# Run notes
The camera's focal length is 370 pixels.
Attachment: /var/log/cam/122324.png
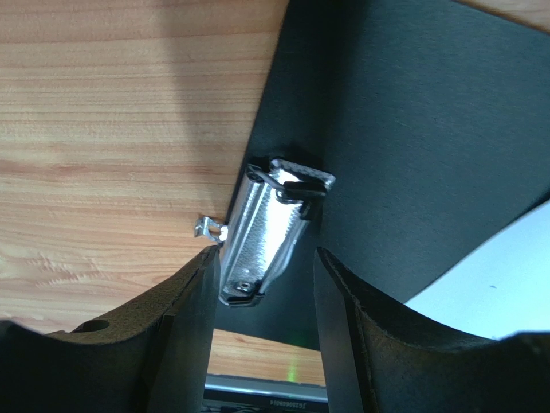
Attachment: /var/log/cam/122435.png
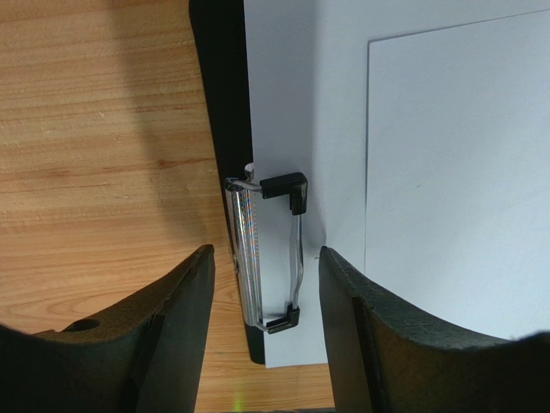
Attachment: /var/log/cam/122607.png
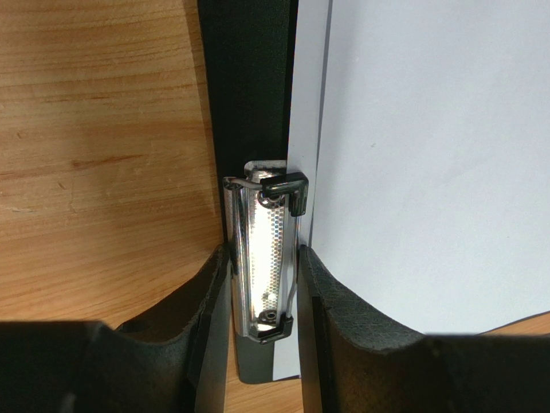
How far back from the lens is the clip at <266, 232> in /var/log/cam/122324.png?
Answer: 148 millimetres or so.
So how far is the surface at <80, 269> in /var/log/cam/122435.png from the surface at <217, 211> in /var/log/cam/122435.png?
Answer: Best guess: 74 millimetres.
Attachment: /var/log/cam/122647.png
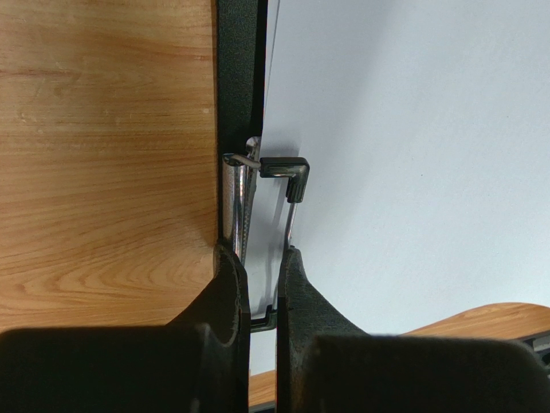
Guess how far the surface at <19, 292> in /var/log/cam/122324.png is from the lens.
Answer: Maybe 241 millimetres.
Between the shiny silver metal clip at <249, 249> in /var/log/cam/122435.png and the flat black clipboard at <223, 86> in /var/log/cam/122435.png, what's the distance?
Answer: approx 66 millimetres
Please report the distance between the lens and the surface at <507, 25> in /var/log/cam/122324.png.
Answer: Looks like 86 millimetres.
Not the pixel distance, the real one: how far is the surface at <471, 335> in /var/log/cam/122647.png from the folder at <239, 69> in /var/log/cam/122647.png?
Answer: That's roughly 323 millimetres.
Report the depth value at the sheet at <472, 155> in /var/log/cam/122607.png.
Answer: I'd say 170 millimetres.
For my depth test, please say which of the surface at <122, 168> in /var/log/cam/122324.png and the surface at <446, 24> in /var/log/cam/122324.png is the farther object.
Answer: The surface at <122, 168> in /var/log/cam/122324.png, it's more distant.
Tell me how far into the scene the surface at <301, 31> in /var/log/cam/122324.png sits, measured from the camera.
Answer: The surface at <301, 31> in /var/log/cam/122324.png sits about 92 millimetres away.
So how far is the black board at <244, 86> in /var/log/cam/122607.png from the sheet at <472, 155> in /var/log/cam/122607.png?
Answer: The distance is about 115 millimetres.
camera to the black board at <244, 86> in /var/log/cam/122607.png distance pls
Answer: Depth: 113 millimetres.
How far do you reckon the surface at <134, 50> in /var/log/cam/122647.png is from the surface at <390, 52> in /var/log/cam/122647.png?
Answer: Approximately 79 millimetres.
